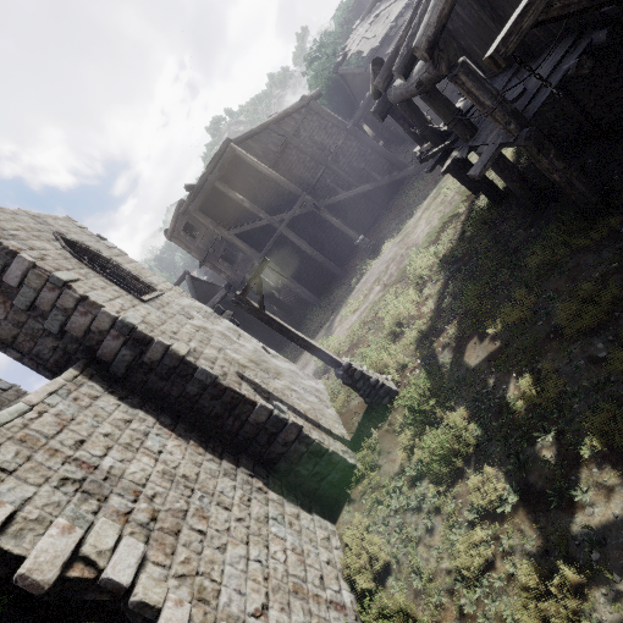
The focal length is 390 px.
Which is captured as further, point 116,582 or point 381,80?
point 381,80

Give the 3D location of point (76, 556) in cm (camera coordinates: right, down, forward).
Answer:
(-290, 301, 460)

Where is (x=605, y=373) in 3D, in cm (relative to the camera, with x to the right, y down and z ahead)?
(443, 94, 619)

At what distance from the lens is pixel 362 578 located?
738 centimetres

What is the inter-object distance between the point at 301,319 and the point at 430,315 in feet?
50.6

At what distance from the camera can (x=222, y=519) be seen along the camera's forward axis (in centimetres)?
687

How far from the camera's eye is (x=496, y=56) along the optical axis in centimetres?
396

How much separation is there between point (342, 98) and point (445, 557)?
1323 inches

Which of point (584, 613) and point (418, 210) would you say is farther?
point (418, 210)

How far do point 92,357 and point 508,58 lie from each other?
9.05 meters

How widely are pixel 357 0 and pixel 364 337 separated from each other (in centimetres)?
4394

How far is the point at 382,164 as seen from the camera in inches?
1014

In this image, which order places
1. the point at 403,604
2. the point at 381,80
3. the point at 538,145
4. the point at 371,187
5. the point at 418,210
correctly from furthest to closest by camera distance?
the point at 371,187, the point at 418,210, the point at 381,80, the point at 538,145, the point at 403,604

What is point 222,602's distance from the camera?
537cm

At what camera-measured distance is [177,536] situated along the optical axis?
5873 millimetres

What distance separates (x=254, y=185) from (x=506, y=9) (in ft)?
61.0

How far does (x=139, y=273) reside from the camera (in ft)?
42.3

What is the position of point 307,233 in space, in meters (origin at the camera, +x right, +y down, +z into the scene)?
(-0.34, -5.21, 26.38)

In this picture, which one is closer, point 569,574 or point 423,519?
point 569,574

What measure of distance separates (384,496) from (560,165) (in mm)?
7840

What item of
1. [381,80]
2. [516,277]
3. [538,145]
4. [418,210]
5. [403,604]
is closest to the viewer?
[403,604]

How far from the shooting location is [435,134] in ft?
40.1

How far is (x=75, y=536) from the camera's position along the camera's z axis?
463 cm
